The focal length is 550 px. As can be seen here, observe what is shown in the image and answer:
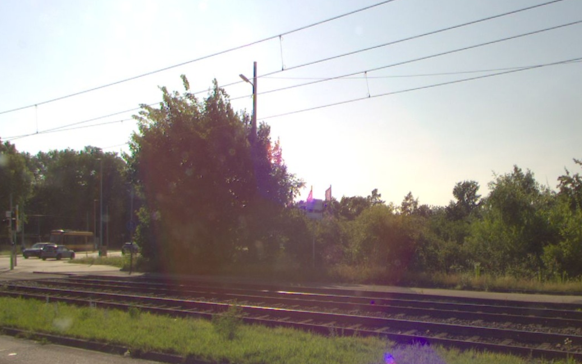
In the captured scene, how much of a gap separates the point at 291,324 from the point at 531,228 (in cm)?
1525

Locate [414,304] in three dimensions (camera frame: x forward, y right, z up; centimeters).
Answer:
(1456, 336, -318)

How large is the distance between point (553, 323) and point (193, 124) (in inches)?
940

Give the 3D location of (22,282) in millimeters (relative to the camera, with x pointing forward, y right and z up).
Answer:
(24745, -11587, -4261)

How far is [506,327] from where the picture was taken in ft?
34.2

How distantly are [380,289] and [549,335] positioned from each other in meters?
10.5

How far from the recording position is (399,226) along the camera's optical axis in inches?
1011

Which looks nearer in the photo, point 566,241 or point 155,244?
point 566,241

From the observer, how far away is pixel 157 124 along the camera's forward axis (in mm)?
33472

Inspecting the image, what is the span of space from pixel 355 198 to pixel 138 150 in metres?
22.8

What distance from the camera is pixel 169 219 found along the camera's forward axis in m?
33.5

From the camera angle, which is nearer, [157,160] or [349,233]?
[349,233]

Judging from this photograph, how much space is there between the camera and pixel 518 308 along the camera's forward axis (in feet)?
44.6

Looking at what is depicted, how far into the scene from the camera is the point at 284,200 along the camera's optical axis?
30.6 metres

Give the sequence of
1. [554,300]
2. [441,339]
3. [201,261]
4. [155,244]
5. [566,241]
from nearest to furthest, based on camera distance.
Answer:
[441,339], [554,300], [566,241], [201,261], [155,244]

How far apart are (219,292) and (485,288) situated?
9829 mm

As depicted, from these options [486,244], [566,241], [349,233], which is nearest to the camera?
[566,241]

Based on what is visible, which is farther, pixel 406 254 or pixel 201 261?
pixel 201 261

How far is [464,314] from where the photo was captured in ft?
39.6

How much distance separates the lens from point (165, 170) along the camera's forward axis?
107 ft

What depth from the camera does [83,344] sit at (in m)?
8.82

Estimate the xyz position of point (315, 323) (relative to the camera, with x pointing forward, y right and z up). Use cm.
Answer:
(1194, 55, -299)

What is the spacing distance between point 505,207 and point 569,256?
4.49 m
